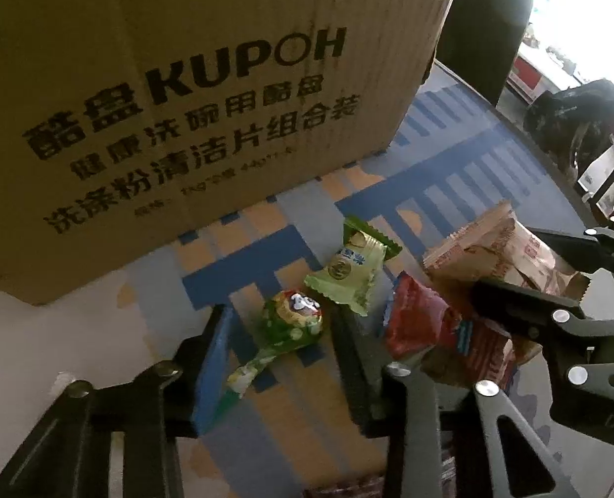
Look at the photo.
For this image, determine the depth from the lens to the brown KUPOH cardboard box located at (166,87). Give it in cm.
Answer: 6.8cm
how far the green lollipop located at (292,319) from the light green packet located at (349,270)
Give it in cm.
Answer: 3.6cm
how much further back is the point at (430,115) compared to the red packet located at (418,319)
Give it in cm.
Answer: 7.9cm
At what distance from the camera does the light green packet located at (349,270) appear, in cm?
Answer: 13.1cm
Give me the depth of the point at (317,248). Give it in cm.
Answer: 14.8cm
